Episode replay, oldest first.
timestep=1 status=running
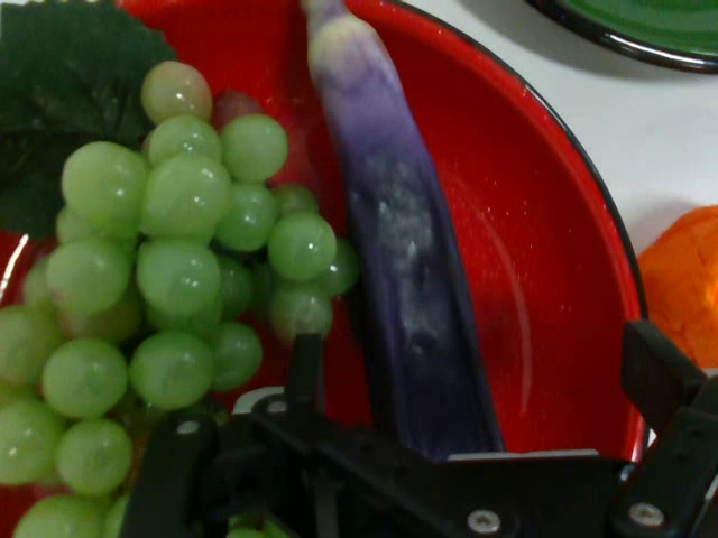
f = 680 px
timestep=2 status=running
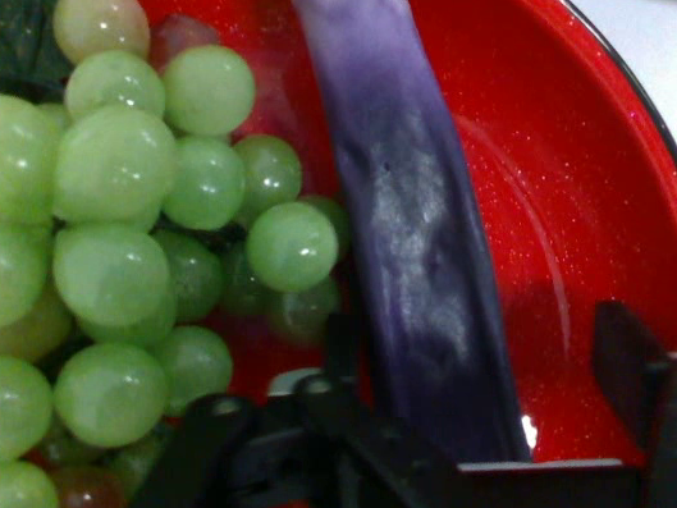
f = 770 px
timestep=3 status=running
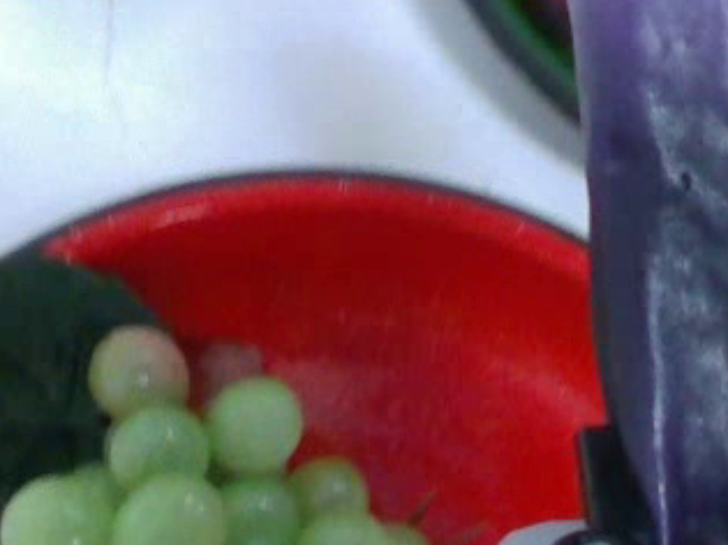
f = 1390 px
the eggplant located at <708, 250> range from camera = 15.8cm.
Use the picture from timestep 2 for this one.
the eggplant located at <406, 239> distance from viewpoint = 17.6cm.
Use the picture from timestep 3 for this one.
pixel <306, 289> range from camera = 32.6cm.
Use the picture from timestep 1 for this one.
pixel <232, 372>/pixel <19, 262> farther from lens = Pixel <19, 262>.
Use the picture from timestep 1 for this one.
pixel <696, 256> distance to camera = 21.5cm.
